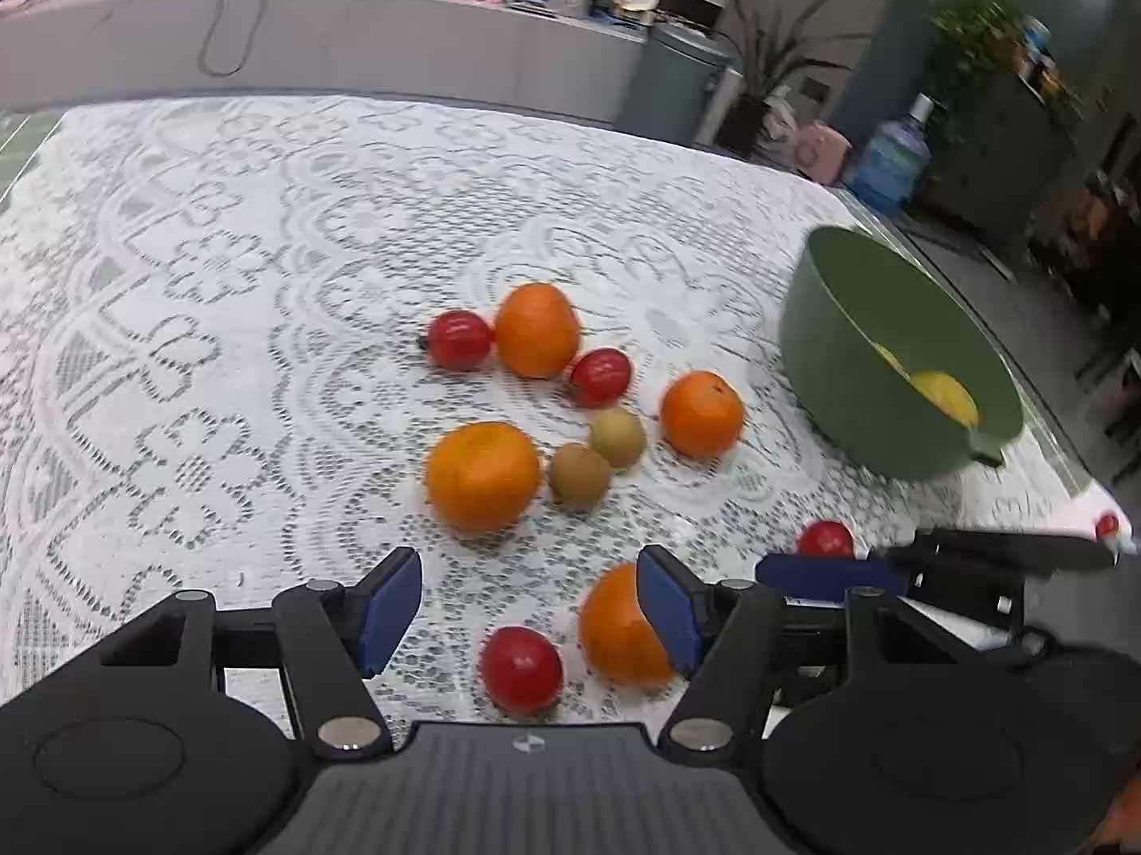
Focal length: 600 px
the orange at (482,473) grasp width (m) = 0.045
estimated depth of the red tomato at (602,375) (m) = 0.292
depth of the orange at (482,473) (m) = 0.221
